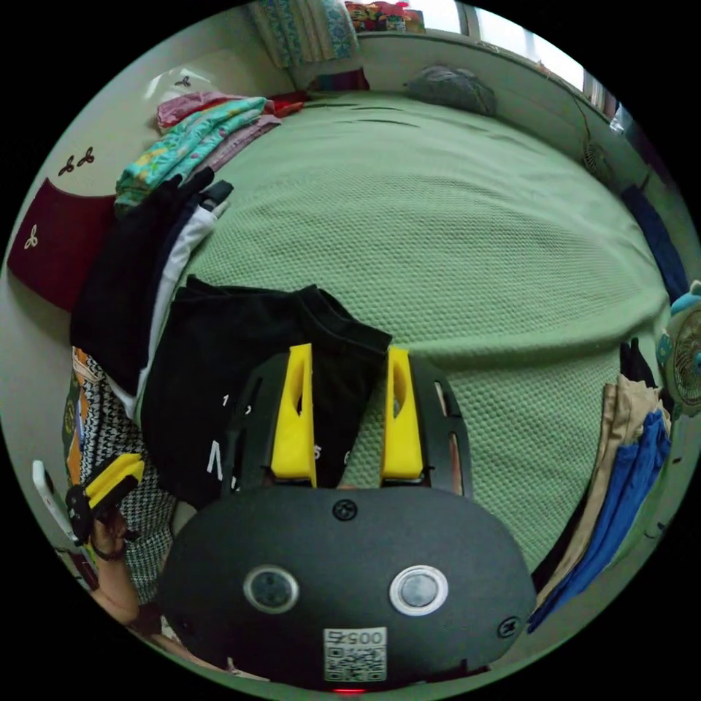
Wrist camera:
**How far is the spot at (446, 257) to the spot at (360, 376), in metres?**
Somewhere around 0.163 metres.

**dist the spot at (507, 302) to the spot at (335, 266), in metres?**
Straight line: 0.194 metres.

**Checking: how far is the spot at (507, 302) from my camera right now, in metres?**
0.180 metres from the camera.

**Find the difference in distance from the camera, the spot at (285, 180) versus the spot at (376, 256). In metres, please.**
By about 0.057 metres.

**Depth to the spot at (299, 215), please. In metres, please.**
Its depth is about 0.233 metres.

**How far away from the viewer does the spot at (446, 257) sit, in metres?**
Close to 0.200 metres.

**nearer the camera? the spot at (335, 266) or the spot at (360, 376)**
Closer: the spot at (360, 376)

